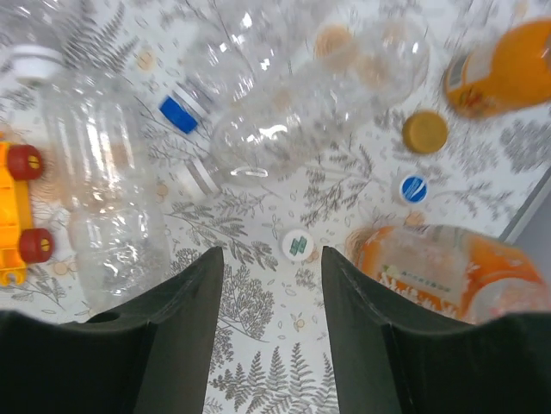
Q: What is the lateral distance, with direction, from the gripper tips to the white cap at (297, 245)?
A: Right: 2 cm.
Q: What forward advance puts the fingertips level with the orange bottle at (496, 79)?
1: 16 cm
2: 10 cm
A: 1
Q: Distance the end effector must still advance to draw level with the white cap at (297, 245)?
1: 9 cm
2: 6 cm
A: 1
